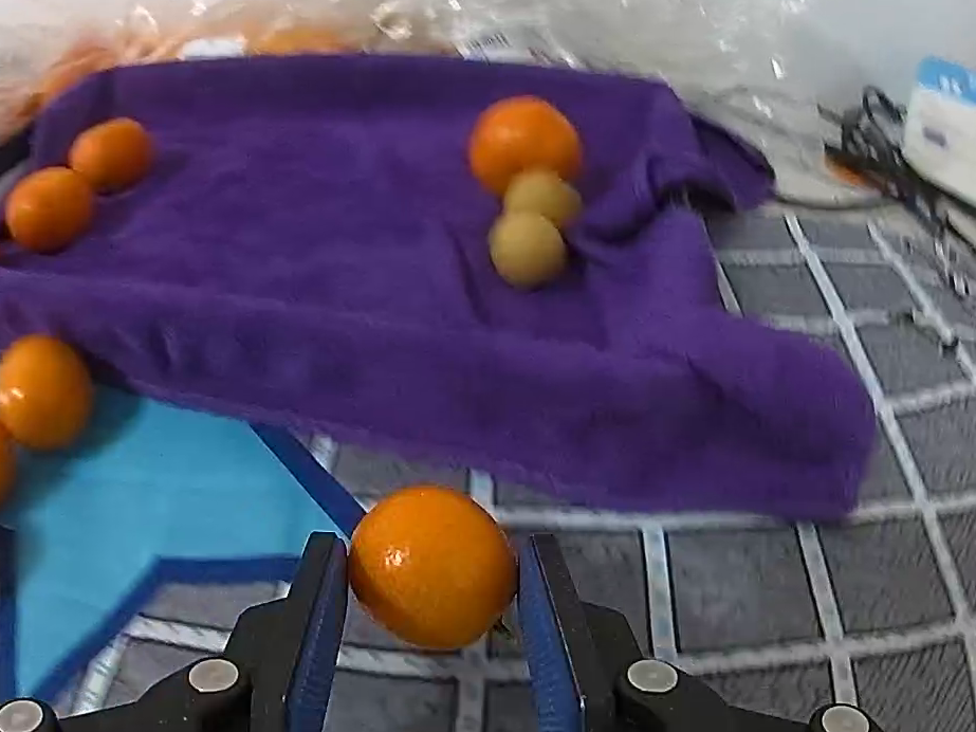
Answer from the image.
**Is the small round tan-yellow fruit at (528,251) too big across to fit between gripper fingers set to 1 cm? Answer in JSON.**
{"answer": true}

**Is the small round tan-yellow fruit at (528,251) to the left or right of the purple towel at (299,271) in the image? Answer in JSON.**
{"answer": "right"}

